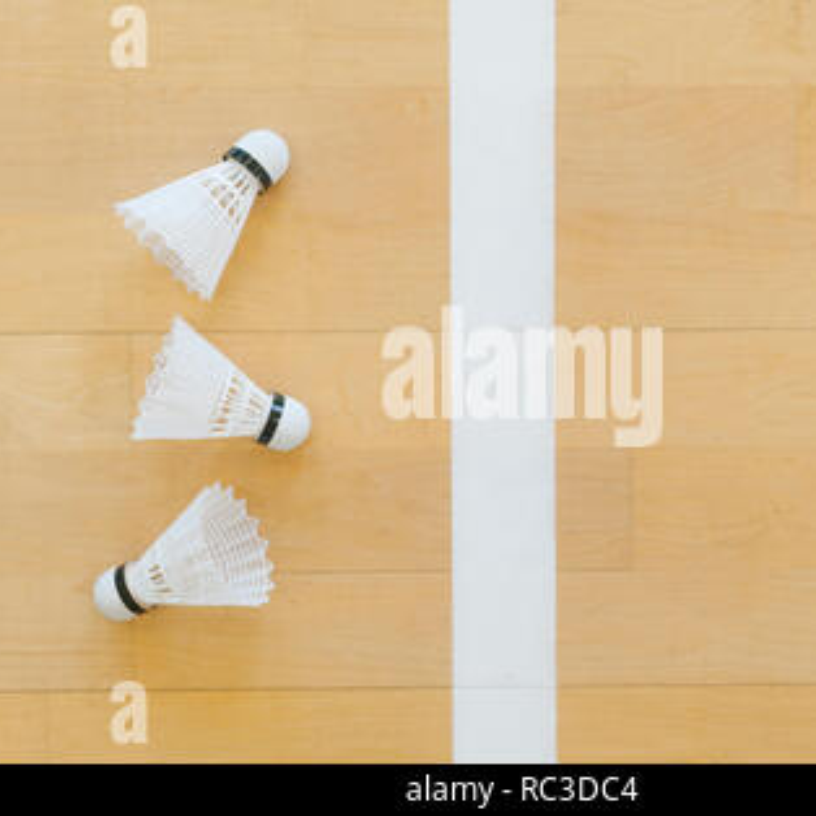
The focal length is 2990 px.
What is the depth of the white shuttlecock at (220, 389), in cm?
154.4
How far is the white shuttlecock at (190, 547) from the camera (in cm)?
155.0
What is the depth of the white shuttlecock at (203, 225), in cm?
155.2
